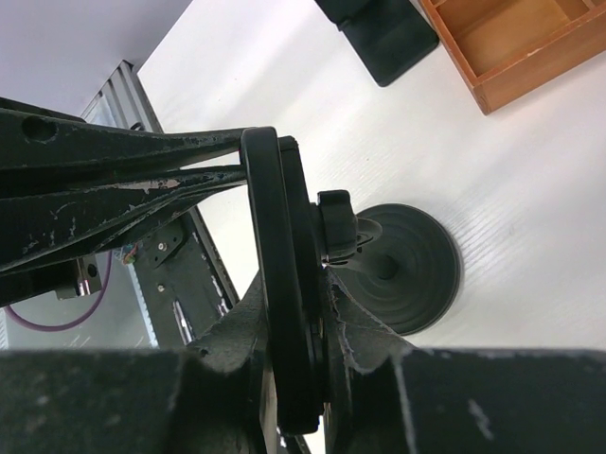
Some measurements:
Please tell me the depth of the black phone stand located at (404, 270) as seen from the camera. 0.347 meters
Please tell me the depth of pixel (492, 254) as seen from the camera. 0.318 meters
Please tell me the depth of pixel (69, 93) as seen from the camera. 0.727 meters
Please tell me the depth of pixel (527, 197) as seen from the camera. 0.313 meters
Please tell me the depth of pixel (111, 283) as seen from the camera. 0.591 meters
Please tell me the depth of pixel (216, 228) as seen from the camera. 0.498 meters
